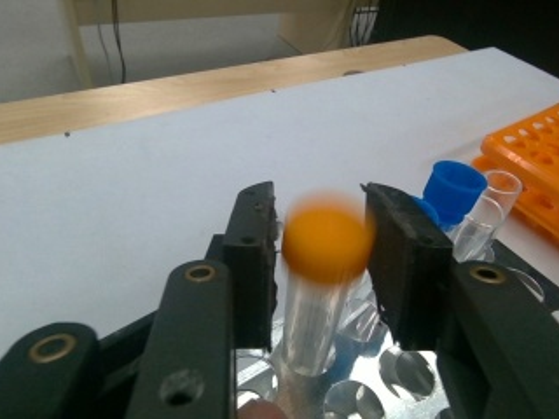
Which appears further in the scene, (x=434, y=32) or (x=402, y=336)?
(x=434, y=32)

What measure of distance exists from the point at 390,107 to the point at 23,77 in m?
1.810

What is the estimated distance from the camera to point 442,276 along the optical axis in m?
0.076

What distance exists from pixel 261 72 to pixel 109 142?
232 mm

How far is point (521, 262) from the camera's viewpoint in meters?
0.167

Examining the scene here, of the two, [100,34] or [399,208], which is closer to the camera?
[399,208]

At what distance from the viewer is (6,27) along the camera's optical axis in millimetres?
1985

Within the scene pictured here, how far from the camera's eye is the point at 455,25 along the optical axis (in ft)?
4.151

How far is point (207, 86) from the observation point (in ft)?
1.427

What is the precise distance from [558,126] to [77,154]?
1.311 ft

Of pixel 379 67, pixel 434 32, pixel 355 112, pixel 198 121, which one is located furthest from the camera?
pixel 434 32

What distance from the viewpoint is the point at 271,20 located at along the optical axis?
7.425 ft

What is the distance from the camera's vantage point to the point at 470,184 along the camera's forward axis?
0.112 meters

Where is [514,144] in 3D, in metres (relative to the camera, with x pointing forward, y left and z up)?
(0.298, -0.186, 0.052)

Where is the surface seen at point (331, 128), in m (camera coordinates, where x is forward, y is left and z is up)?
(0.363, -0.049, 0.078)

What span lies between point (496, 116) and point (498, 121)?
12 mm

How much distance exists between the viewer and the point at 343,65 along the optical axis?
0.514 m
